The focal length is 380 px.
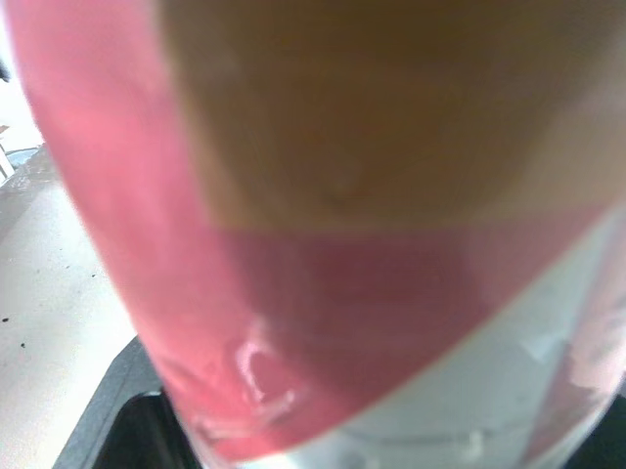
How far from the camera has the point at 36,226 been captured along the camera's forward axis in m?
0.161

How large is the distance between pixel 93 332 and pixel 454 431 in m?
0.103

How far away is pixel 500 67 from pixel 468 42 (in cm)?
1.1

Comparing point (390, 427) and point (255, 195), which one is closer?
point (390, 427)

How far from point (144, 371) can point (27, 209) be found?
153 millimetres

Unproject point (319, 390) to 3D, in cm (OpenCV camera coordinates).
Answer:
(0.1, 3.0, 7.3)

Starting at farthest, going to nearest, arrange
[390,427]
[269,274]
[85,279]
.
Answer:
[85,279] → [269,274] → [390,427]

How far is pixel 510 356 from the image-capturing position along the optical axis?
82 millimetres

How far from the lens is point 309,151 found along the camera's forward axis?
0.326 ft

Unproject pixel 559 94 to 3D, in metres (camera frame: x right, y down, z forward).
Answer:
(0.070, -0.041, 0.109)

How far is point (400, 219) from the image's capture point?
0.097 m

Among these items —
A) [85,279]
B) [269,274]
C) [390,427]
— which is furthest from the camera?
[85,279]

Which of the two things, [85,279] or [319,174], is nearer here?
[319,174]

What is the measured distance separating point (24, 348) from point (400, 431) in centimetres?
11.0

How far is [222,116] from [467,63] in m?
0.066

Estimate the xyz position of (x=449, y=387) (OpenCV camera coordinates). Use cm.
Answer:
(2.5, 2.9, 7.2)

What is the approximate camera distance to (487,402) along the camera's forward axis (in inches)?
2.71

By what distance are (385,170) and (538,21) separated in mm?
58

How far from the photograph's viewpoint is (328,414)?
2.69 inches

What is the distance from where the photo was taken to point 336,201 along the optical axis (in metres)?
0.099

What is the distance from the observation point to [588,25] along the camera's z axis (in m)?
0.104

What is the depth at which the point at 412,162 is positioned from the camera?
0.099m
